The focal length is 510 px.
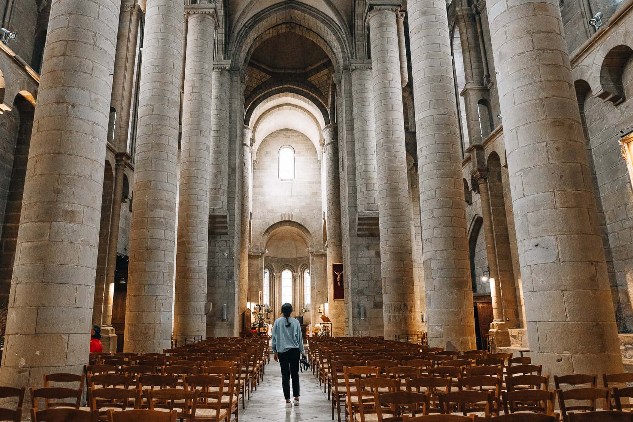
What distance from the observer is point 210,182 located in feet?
69.6

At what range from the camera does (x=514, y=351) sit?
13310 mm

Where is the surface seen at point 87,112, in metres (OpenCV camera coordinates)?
(-3.12, -1.34, 6.69)

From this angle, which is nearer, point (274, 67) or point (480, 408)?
point (480, 408)

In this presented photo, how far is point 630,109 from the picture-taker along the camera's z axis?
11.2 meters

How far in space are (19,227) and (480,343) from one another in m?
16.6

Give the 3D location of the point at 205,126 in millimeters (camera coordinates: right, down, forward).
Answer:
(-3592, -2724, 16090)

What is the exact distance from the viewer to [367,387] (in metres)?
4.97

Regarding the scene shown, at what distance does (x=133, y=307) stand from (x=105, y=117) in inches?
208

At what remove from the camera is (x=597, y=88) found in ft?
38.8

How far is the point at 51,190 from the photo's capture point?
6308mm

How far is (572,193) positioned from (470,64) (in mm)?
14221

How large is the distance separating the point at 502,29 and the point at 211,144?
15.4m

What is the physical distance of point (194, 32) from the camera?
59.4ft

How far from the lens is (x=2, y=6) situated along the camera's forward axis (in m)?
11.7

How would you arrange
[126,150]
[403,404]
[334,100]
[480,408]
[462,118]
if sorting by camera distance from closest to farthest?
[403,404] < [480,408] < [126,150] < [462,118] < [334,100]

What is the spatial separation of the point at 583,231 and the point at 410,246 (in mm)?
9444

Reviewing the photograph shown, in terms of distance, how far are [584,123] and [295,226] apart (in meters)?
27.2

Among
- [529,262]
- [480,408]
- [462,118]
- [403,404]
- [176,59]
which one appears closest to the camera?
[403,404]

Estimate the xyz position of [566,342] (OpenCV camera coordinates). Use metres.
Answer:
(2.83, 1.48, 6.09)

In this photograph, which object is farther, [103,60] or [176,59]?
[176,59]

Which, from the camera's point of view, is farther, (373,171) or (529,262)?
(373,171)

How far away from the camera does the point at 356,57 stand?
77.9ft
